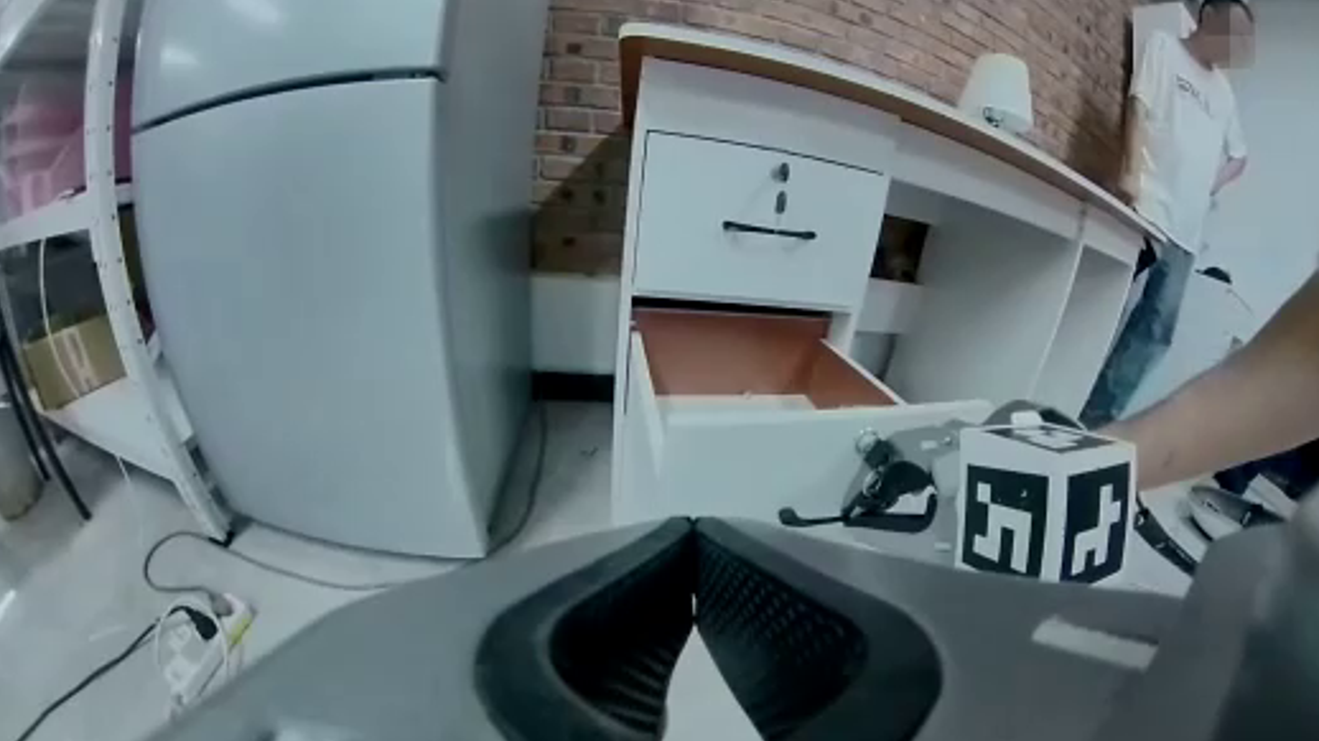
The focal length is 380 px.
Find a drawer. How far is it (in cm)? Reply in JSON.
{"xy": [737, 222], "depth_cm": 43.1}
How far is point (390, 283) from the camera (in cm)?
33.8
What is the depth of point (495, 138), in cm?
50.7
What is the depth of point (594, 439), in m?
0.902
